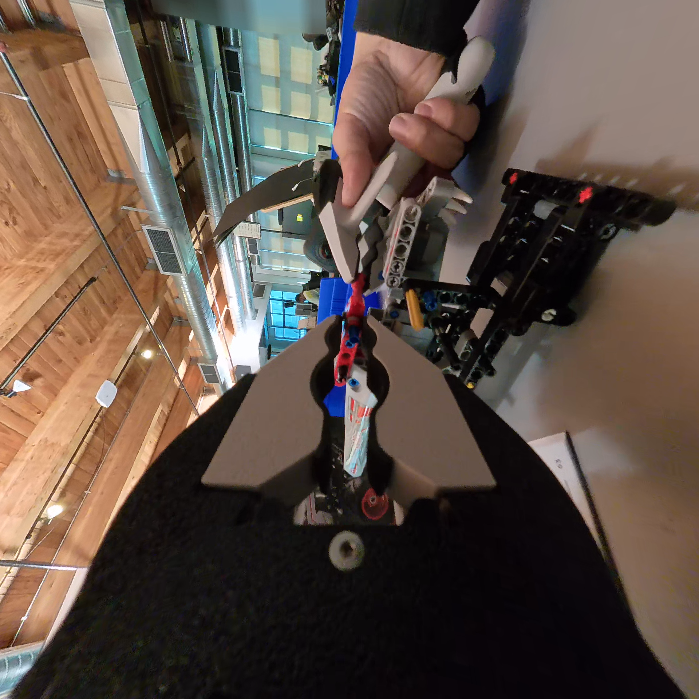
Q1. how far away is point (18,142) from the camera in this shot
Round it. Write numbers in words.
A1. two hundred forty-seven centimetres

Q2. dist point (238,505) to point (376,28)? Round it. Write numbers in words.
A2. twenty-six centimetres

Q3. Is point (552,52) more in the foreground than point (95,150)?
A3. yes

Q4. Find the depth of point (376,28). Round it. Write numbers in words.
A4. eighteen centimetres

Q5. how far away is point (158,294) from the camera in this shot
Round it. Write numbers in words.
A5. four hundred twenty-two centimetres

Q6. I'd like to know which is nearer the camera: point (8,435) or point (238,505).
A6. point (238,505)

